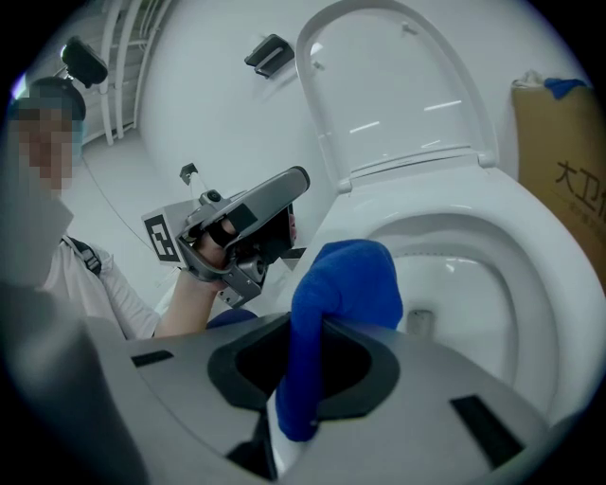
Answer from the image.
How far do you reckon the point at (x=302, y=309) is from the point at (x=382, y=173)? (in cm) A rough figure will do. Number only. 33
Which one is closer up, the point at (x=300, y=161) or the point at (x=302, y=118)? point at (x=302, y=118)
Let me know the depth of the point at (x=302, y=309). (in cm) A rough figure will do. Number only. 9
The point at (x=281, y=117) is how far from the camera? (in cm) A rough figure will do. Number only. 51
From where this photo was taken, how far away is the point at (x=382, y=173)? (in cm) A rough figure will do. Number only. 28
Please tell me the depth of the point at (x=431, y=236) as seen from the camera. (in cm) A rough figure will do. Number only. 23
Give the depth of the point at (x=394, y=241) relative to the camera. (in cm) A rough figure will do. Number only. 27
